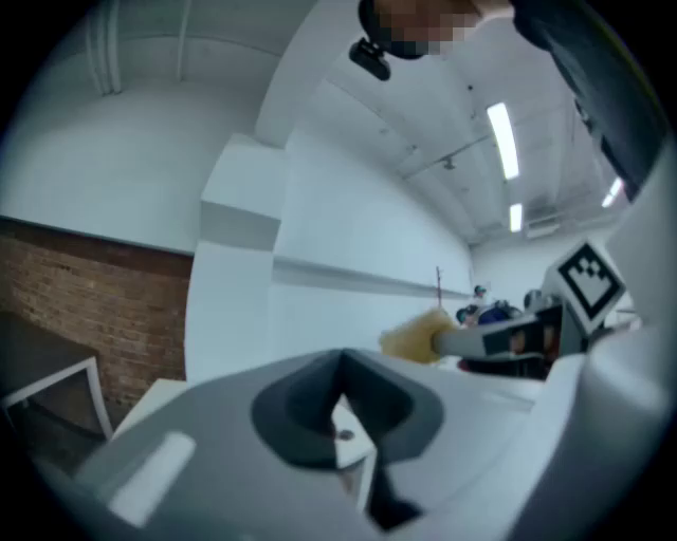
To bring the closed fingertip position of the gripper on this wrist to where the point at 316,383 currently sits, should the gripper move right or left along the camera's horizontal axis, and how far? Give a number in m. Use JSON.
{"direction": "left", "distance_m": 0.021}

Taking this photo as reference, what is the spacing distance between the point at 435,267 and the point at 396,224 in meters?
0.991

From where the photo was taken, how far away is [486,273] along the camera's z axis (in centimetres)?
340.5

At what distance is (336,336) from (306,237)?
0.773 meters

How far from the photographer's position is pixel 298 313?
1.043 metres

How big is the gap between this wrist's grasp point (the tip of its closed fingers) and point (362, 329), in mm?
1317

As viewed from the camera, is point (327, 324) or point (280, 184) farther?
point (327, 324)

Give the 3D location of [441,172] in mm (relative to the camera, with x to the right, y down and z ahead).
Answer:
(1584, -1512, 2008)

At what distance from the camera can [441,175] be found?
2.064 meters

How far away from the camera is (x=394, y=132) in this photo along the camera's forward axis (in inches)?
61.65

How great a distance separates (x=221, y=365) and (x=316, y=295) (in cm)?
73.5

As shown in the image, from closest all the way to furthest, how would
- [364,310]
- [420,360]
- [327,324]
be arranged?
[420,360]
[327,324]
[364,310]

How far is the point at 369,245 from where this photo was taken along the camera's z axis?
1408 mm

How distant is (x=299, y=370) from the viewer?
0.076 metres

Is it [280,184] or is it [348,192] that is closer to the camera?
[280,184]

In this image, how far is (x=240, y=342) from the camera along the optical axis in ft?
2.232

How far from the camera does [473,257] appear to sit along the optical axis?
3.807 metres

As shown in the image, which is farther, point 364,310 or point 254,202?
point 364,310

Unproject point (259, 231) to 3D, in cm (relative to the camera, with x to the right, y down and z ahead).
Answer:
(-41.8, -19.8, 77.2)

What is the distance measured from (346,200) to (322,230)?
17.54 inches

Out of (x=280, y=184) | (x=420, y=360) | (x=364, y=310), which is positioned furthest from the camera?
(x=364, y=310)

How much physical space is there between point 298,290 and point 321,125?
178.7cm

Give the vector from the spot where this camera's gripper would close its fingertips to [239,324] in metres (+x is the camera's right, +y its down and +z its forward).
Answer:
(-0.508, 0.223, 0.588)

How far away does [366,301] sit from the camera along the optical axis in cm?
142.0

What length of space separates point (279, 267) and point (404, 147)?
7.171ft

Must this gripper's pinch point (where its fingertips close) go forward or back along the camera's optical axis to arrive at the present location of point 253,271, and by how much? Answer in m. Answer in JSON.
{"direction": "forward", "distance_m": 0.685}

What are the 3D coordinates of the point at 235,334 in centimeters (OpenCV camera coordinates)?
(-51.6, 32.1, 67.6)
